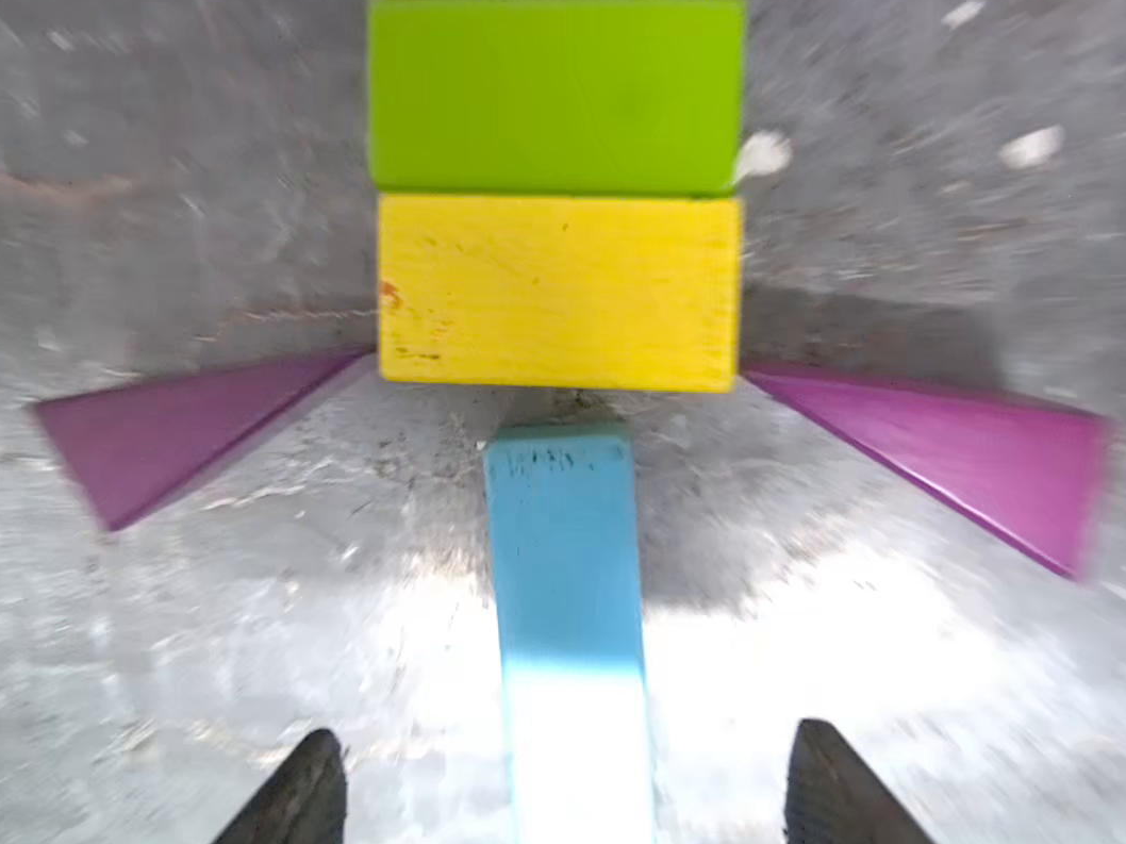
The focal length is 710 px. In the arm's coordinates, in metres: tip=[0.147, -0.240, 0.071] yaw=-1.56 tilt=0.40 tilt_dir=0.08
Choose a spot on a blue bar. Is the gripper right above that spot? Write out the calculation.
Blue bar: at (573, 648)
Where the gripper would land: (570, 633)
Error right in the picture ≈ 0.001 m
Error up in the picture ≈ -0.003 m
Picture right, in the arm's axes = (cos(yaw), sin(yaw)) = (cos(-1.56), sin(-1.56)) = (0.011, -1.000)
Picture up, in the arm's axes = (-sin(yaw), cos(yaw)) = (1.000, 0.011)
Move = error right × picture right + error up × picture up = 0.001 × (0.011, -1.000) + (-0.003) × (1.000, 0.011) = (-0.003, -0.001) m
Goal = tip + move = (0.147, -0.240) + (-0.003, -0.001) = (0.144, -0.241) m
Distance to move = √((-0.003)² + (-0.001)²) = 0.003 m
Lined up (within 0.02 m)? 0.003 < 0.02, so yes
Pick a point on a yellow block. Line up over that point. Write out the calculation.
Yellow block: at (555, 287)
Where the gripper would land: (570, 633)
Error right in the picture ≈ -0.001 m
Error up in the picture ≈ 0.062 m
Picture right, in the arm's axes = (cos(yaw), sin(yaw)) = (cos(-1.56), sin(-1.56)) = (0.011, -1.000)
Picture up, in the arm's axes = (-sin(yaw), cos(yaw)) = (1.000, 0.011)
Move = error right × picture right + error up × picture up = -0.001 × (0.011, -1.000) + 0.062 × (1.000, 0.011) = (0.062, 0.002) m
Goal = tip + move = (0.147, -0.240) + (0.062, 0.002) = (0.209, -0.238) m
Distance to move = √(0.062² + 0.002²) = 0.062 m
Lined up before the move (within 0.02 m)? 0.062 ≥ 0.02, so no
